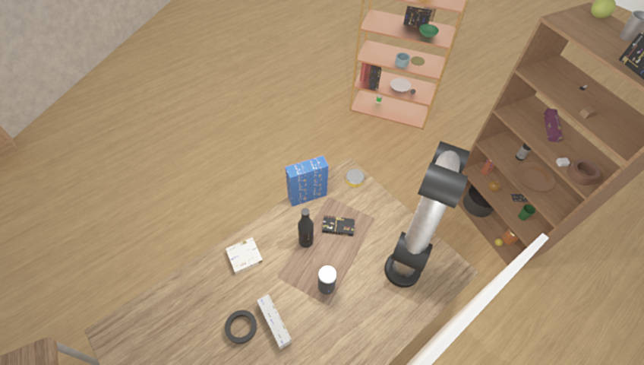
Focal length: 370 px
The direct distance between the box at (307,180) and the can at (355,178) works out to twenty-seven centimetres.
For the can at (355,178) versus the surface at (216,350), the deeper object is the can at (355,178).
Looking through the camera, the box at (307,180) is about one hundred forty-nine centimetres away.
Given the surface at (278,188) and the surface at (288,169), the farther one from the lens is the surface at (278,188).
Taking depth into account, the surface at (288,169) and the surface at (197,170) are one hundred thirty-two centimetres apart.
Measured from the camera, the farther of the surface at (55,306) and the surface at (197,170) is the surface at (197,170).
